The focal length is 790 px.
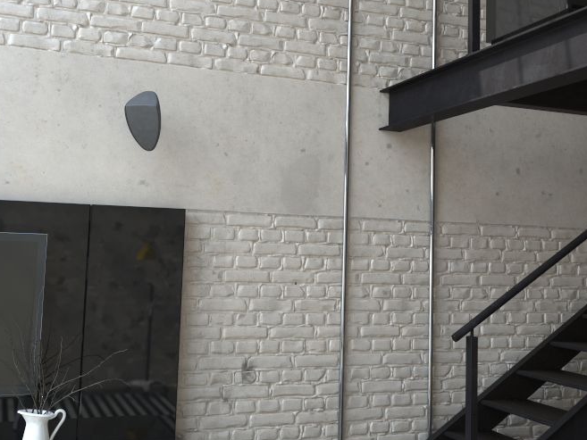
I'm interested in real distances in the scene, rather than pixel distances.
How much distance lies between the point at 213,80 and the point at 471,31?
1433 millimetres

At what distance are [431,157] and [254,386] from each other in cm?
171

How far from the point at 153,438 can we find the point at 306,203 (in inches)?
58.6

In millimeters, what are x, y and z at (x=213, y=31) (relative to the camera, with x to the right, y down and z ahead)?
(-443, -1052, 4369)

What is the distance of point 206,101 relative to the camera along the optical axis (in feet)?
14.2

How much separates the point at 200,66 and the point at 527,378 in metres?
2.65

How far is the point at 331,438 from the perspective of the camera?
14.9 ft

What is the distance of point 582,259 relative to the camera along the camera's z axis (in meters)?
5.19

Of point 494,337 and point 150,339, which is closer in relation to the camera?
point 150,339

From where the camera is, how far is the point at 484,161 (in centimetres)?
495

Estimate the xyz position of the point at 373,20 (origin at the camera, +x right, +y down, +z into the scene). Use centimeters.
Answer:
(49, -121, 471)

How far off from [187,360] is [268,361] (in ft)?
1.49

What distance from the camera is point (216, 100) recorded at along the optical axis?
436cm

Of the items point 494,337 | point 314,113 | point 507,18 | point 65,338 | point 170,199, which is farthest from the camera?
point 494,337

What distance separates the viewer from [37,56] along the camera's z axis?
404cm

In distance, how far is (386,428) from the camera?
465 centimetres

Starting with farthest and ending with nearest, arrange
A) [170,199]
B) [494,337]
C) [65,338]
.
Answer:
[494,337] → [170,199] → [65,338]

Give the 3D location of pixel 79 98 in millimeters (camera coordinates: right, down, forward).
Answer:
(-1106, -631, 4104)

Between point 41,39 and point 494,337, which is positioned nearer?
point 41,39

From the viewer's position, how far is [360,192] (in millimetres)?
4640

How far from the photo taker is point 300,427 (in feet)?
14.7

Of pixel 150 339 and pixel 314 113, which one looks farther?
pixel 314 113

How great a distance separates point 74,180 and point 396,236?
187 cm
